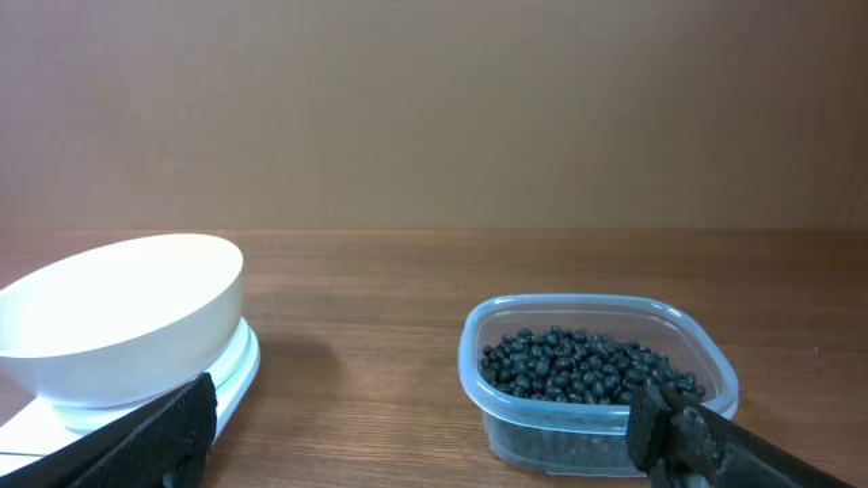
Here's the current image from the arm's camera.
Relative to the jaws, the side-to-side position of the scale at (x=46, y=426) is 266 millimetres to the left.
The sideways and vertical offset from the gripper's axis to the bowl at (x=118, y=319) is 267 millimetres to the left and 142 millimetres down.
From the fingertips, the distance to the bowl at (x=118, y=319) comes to 385 millimetres.
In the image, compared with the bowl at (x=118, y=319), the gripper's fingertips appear lower.
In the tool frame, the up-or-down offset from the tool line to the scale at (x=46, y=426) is 170 millimetres down.
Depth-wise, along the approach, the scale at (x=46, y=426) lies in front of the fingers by 149 millimetres.
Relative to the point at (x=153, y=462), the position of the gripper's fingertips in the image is higher.
